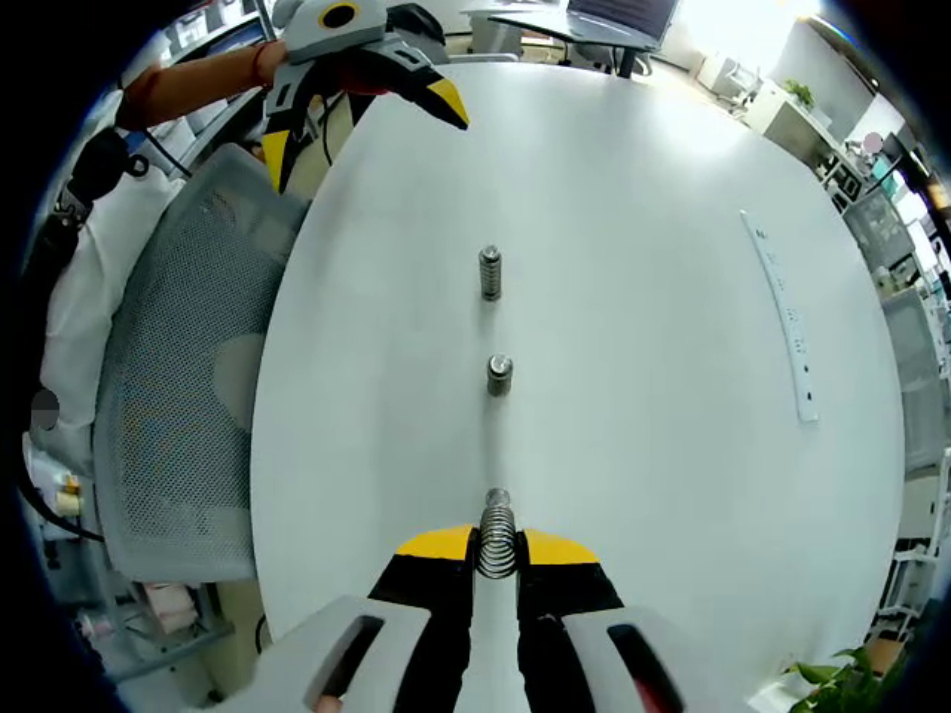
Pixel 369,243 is 0.0 cm above the tabletop.
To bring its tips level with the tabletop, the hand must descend 9.4 cm.
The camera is 23.1 cm above the tabletop.
